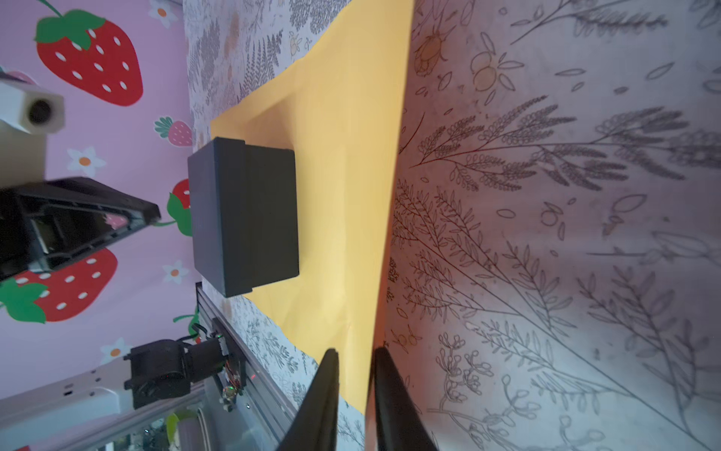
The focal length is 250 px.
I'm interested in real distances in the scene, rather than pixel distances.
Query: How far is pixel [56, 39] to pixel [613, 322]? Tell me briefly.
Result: The distance of pixel [56, 39] from pixel [613, 322] is about 37.6 inches.
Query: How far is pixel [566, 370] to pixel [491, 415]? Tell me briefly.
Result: The distance of pixel [566, 370] from pixel [491, 415] is about 1.8 inches.
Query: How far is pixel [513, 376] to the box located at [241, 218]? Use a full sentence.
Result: The distance of pixel [513, 376] from the box located at [241, 218] is about 8.8 inches.
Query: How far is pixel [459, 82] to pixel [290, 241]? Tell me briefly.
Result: The distance of pixel [459, 82] from pixel [290, 241] is about 7.9 inches.
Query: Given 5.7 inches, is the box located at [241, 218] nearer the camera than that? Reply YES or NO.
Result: NO
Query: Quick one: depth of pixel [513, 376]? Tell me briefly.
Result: Measured from the camera, pixel [513, 376] is 4.9 inches away.
